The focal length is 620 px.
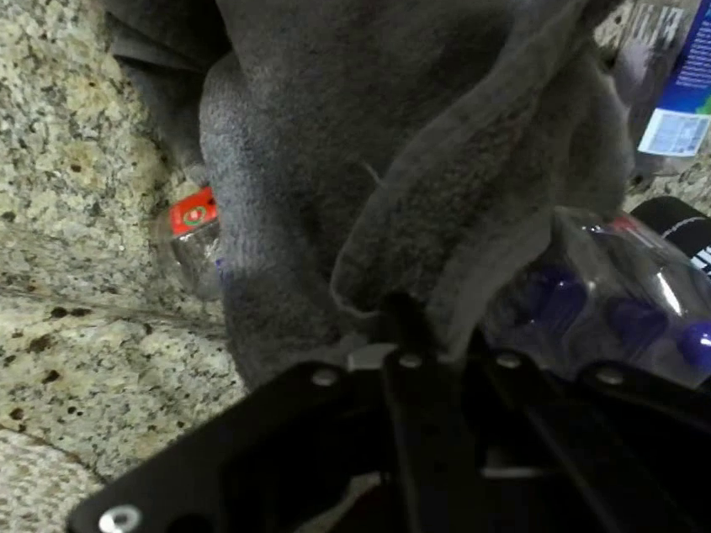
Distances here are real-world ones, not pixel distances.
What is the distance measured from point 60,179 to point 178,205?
0.272 ft

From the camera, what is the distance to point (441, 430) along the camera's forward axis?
9.8 centimetres

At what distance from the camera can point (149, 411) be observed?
375 mm

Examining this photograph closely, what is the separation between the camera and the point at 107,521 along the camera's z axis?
0.08m

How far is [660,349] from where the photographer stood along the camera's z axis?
0.38 m

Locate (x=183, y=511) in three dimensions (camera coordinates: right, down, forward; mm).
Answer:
(-24, 35, 86)

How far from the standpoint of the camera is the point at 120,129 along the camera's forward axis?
396 mm

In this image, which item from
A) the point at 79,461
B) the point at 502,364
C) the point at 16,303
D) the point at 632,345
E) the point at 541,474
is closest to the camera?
the point at 541,474

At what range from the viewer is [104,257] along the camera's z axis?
42.3cm

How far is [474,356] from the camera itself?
143 mm

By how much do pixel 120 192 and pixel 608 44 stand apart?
1.193 ft

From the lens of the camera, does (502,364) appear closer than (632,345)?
Yes

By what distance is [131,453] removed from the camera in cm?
38.9

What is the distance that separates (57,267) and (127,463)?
0.14 m

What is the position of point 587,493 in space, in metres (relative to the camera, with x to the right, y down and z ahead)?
(0.031, 0.031, 0.086)

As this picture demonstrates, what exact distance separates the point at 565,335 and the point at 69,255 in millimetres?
318

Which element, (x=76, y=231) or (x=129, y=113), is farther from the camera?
(x=76, y=231)

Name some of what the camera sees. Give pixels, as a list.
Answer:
- towel [313,143]
